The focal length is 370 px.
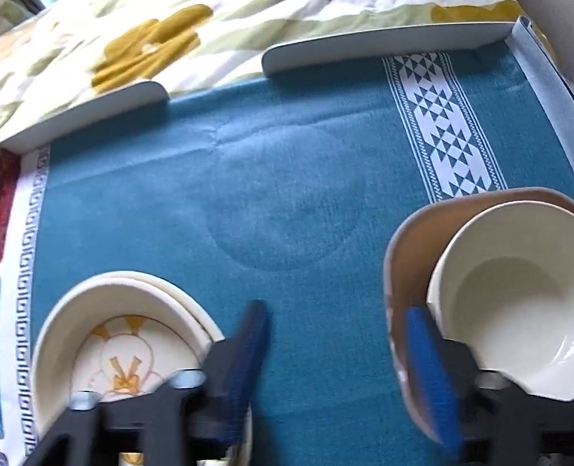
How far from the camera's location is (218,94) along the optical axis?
34.2 centimetres

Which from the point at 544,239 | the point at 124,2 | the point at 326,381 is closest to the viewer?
the point at 544,239

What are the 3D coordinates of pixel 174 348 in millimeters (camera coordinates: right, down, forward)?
(-79, 79, 237)

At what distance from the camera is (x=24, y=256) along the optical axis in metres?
0.33

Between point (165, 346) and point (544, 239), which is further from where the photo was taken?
point (165, 346)

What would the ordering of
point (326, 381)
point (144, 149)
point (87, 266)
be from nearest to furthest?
point (326, 381), point (87, 266), point (144, 149)

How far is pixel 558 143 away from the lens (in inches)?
9.71

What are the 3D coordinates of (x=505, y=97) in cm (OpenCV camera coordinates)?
(19.6, -12.4, 27.6)

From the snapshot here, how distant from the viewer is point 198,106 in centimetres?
34.3

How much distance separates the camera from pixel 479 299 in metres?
0.18

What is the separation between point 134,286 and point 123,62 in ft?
2.14

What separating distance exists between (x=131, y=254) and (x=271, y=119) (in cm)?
17.1

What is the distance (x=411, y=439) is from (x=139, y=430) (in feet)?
0.65

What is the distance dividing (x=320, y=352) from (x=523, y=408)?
0.19 m

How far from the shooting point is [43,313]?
295 millimetres

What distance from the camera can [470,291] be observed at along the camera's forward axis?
186mm

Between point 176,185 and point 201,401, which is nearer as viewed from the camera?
point 201,401

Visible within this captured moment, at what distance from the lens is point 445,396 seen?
0.07m

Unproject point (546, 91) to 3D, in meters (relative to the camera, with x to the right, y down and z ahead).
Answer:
(0.220, -0.123, 0.243)

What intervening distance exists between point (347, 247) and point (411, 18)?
54.7 cm

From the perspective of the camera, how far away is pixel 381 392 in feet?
0.73

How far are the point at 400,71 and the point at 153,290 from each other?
0.28m

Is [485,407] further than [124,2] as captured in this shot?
No
